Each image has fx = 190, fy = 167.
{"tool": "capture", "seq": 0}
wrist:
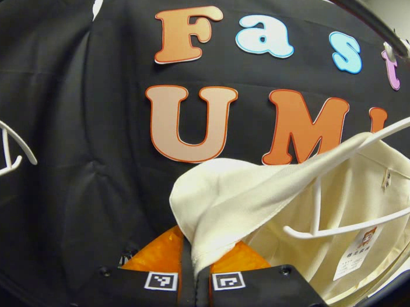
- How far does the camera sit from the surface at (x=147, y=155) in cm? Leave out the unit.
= 75.5
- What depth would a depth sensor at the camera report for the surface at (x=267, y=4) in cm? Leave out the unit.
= 57.6
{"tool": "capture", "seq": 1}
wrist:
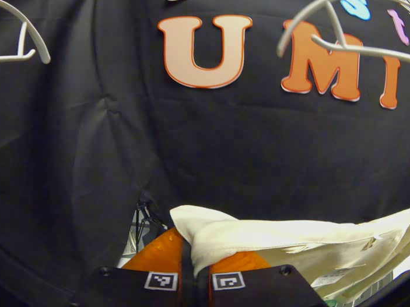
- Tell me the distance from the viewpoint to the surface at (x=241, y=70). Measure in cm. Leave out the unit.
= 61.0
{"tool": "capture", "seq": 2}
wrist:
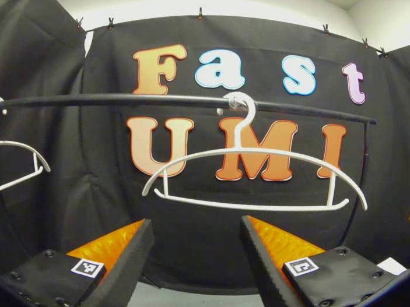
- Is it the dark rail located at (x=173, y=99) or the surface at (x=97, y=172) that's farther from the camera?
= surface at (x=97, y=172)
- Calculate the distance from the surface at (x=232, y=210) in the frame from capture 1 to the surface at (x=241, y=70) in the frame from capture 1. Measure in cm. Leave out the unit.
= 77.8
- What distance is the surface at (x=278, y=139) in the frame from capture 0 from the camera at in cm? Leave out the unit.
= 68.6
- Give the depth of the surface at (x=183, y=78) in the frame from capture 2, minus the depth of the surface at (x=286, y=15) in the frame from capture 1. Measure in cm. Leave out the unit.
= 40.5
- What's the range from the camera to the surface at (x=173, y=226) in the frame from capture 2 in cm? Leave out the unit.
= 96.4
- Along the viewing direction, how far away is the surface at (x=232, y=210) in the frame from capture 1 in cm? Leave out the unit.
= 96.0
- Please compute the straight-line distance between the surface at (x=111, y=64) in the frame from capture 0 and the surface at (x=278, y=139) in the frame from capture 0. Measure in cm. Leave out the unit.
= 82.0
